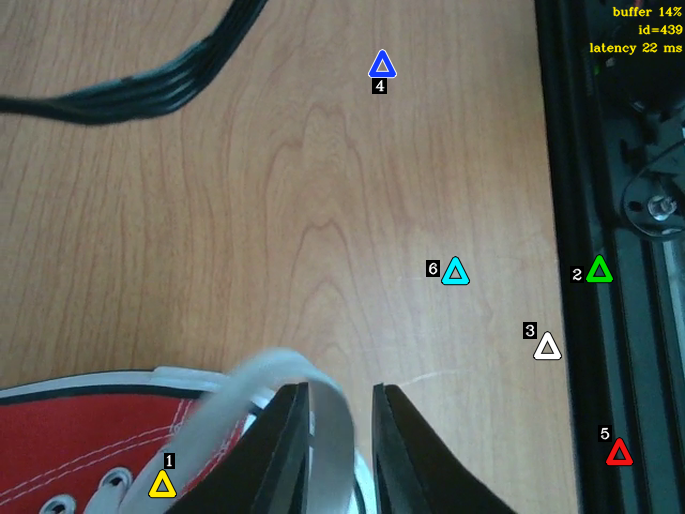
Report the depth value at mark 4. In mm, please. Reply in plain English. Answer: Relative to the camera, mark 4 sits at a depth of 227mm.
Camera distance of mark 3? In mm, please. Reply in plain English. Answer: Mark 3 sits 224mm from the camera.
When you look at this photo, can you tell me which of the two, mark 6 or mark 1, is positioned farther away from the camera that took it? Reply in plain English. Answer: Seen from the camera, of mark 6 and mark 1 the further one is mark 6.
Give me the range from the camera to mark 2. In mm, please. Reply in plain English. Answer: Seen from the camera, mark 2 lies at a depth of 239mm.
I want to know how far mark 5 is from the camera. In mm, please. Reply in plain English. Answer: In this image, the depth of mark 5 is roughly 221mm.
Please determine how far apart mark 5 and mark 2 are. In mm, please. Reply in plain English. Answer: Mark 5 and mark 2 are 99mm apart.
